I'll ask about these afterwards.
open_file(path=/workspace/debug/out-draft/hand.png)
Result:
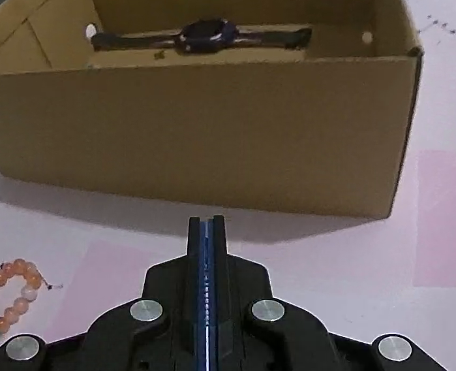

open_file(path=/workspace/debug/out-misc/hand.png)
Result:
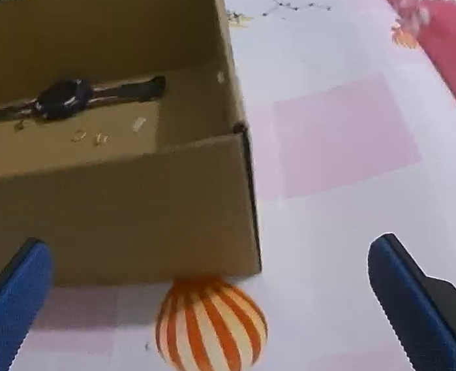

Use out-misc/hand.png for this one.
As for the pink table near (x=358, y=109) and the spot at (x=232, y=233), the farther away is the pink table near (x=358, y=109).
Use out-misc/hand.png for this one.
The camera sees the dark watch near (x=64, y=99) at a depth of 0.323 m.
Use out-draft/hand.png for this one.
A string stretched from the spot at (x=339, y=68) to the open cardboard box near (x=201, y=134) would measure 0.077 m.
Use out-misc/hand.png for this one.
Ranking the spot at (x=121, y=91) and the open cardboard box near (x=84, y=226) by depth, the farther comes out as the spot at (x=121, y=91).
